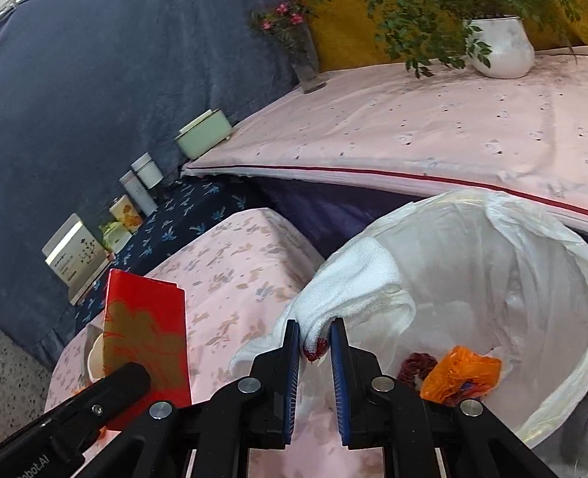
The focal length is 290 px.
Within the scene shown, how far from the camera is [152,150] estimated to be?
38.46 inches

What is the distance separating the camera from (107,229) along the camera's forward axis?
892 millimetres

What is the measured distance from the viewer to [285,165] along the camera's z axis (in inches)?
19.83

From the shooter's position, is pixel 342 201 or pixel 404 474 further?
pixel 342 201

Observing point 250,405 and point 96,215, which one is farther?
point 96,215

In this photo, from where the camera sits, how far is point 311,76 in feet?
3.251

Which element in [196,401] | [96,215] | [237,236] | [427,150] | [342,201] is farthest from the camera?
[96,215]

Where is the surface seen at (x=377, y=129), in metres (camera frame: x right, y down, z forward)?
(0.133, -0.179, 0.433)

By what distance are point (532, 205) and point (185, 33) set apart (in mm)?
1198

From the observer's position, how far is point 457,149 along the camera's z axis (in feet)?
0.942

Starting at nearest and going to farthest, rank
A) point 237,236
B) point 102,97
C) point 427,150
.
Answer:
1. point 427,150
2. point 237,236
3. point 102,97

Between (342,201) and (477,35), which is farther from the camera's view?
(342,201)

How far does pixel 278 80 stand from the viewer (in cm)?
113.7

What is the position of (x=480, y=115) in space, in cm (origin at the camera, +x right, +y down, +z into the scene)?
(26.6, -18.7, 33.2)

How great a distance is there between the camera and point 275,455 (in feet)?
0.559

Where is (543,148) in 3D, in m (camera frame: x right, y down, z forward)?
(0.273, -0.108, 0.220)

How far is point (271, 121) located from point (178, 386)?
84.2cm

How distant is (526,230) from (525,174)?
55mm

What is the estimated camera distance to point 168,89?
3.025ft

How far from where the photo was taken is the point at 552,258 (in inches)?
6.95

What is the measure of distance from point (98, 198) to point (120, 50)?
1.858 feet

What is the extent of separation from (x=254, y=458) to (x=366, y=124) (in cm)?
50.1

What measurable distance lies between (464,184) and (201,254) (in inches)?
15.82
